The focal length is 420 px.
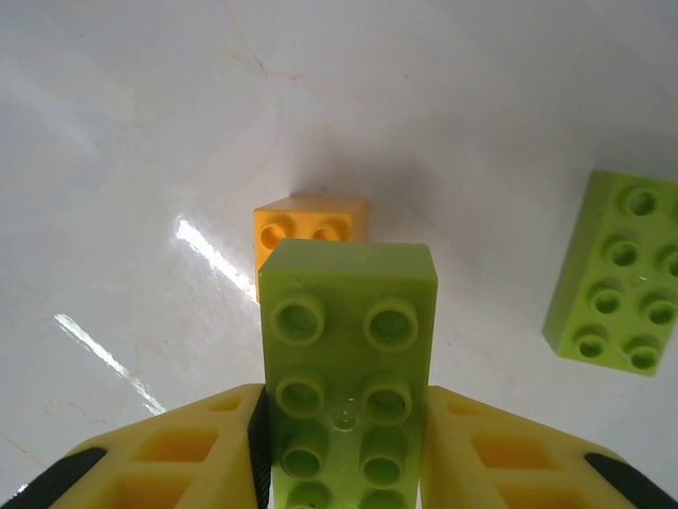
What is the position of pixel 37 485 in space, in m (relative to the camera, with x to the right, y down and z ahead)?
(-0.040, 0.031, 0.055)

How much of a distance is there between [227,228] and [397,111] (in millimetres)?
83

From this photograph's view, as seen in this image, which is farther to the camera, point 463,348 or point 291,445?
point 463,348

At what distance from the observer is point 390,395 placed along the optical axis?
79 mm

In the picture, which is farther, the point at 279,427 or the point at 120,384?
the point at 120,384

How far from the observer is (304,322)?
7.6 centimetres

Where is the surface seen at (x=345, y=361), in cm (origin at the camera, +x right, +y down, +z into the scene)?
(0.2, 2.0, 7.7)

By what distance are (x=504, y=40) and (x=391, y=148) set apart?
0.051 m

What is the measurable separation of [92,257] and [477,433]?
185 mm

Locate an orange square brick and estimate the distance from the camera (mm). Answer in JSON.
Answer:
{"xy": [309, 225], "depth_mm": 132}

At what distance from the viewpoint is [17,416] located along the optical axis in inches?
8.91

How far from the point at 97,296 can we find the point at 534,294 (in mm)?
192

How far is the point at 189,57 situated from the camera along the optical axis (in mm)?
160

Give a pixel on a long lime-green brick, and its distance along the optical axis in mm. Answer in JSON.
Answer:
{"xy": [348, 361], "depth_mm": 77}

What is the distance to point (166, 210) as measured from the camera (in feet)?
0.584

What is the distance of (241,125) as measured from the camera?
0.163 m

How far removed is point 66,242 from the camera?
19.2cm

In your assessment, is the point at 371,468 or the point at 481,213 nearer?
the point at 371,468

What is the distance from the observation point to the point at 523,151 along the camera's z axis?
0.146 meters
